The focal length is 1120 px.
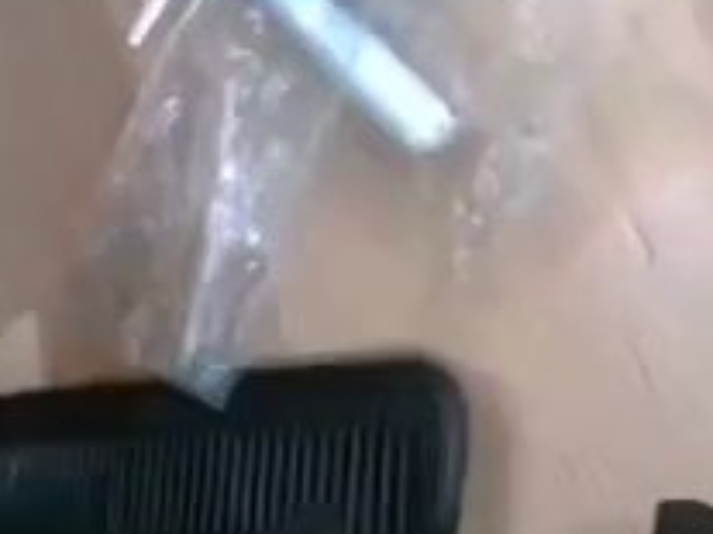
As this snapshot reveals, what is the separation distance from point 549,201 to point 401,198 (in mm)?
21

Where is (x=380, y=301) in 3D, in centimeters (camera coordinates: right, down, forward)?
(0.3, 0.4, 14.0)

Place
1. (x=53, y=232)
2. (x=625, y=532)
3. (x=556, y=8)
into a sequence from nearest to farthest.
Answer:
(x=625, y=532) < (x=556, y=8) < (x=53, y=232)

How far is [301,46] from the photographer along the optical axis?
162 mm

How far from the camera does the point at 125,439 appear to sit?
0.15m

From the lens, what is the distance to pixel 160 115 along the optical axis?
6.97 inches

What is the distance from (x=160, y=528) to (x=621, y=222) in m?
0.07

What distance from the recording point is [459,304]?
13.3 centimetres

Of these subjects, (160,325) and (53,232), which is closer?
(160,325)

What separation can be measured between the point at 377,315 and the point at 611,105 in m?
0.04

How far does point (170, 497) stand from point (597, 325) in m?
0.06

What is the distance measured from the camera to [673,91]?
0.407 feet

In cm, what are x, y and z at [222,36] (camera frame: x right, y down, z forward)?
(-2.0, -3.5, 17.3)

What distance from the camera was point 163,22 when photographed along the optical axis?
7.22 inches

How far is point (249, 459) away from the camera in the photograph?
0.465ft

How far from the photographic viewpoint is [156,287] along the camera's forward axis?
0.544ft

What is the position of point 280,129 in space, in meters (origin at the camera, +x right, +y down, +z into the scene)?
(-0.010, -0.019, 0.160)

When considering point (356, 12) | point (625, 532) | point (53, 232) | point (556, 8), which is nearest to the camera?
point (625, 532)

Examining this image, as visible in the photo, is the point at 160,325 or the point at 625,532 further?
the point at 160,325

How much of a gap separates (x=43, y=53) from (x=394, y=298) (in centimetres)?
9.6

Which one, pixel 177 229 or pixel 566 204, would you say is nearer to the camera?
pixel 566 204

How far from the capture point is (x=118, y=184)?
7.01 inches

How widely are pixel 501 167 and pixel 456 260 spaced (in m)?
0.01
